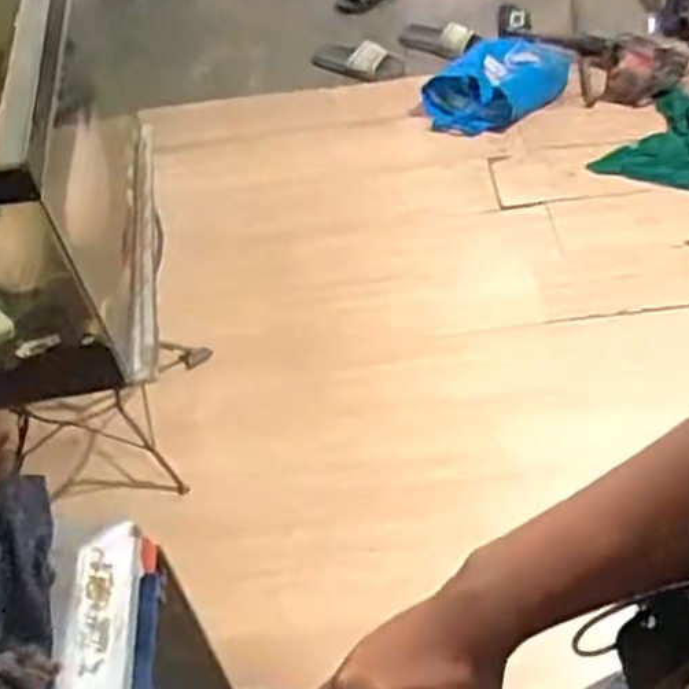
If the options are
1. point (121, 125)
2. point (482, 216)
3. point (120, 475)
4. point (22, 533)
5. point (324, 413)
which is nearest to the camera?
point (22, 533)

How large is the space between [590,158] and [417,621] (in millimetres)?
2163

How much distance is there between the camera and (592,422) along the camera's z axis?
6.300 feet

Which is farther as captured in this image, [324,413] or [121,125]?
[324,413]

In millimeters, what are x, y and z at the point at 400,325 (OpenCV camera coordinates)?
(136, -41, 2102)

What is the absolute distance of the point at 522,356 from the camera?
201.4 cm

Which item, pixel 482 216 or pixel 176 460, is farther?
pixel 482 216

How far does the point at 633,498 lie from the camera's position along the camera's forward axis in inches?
18.69

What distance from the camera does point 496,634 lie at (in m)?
0.464

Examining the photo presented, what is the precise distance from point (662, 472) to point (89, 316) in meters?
0.901

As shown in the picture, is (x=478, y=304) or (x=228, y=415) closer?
(x=228, y=415)

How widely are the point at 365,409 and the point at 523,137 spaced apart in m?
1.052

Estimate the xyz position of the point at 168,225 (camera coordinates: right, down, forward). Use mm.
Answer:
(-408, -272, 2061)

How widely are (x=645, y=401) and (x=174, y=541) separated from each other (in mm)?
1061

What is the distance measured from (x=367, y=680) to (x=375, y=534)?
4.034 feet

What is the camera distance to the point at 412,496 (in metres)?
1.755

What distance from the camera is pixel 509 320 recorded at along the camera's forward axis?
2143mm

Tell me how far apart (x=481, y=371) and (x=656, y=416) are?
15.66 inches

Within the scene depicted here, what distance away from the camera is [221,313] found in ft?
6.726

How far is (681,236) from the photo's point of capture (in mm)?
2238

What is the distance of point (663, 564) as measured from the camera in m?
0.466

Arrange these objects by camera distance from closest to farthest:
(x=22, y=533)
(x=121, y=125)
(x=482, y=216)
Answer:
(x=22, y=533) → (x=121, y=125) → (x=482, y=216)

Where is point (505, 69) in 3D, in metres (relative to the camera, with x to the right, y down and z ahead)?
(0.488, -0.820, 2.667)
